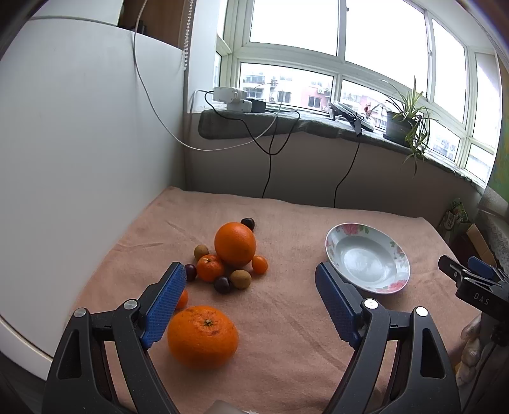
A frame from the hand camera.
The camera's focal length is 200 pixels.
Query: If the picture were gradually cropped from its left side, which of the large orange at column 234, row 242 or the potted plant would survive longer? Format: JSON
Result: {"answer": "the potted plant"}
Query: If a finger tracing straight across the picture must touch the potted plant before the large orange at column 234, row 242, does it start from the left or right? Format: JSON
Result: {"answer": "right"}
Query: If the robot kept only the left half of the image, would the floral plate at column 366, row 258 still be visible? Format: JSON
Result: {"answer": "no"}
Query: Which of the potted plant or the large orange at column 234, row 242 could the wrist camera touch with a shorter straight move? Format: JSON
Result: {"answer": "the large orange"}
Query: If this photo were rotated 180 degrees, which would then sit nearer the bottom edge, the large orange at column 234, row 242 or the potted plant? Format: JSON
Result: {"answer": "the potted plant"}
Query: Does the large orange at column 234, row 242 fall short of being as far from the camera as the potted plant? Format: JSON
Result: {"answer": "yes"}
